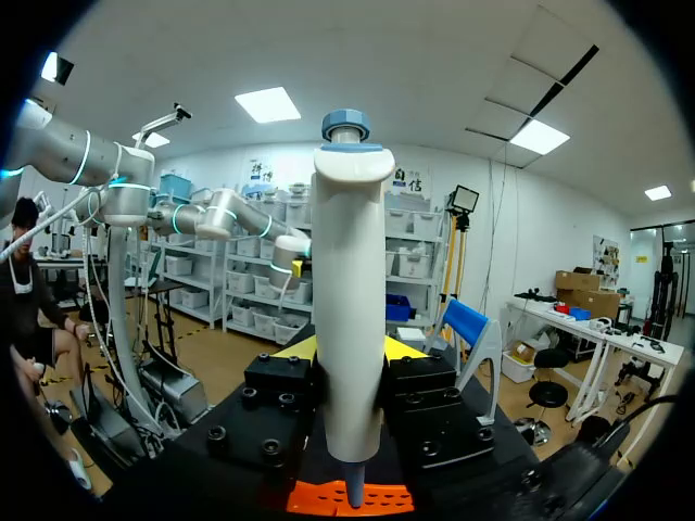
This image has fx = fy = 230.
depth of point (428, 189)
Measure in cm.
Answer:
267.4
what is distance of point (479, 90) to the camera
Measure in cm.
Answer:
136.9
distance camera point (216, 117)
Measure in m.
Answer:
2.130
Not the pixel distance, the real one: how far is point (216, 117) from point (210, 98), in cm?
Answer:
46.3
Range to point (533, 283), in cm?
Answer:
247.9
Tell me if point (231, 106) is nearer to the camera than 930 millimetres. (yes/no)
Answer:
no
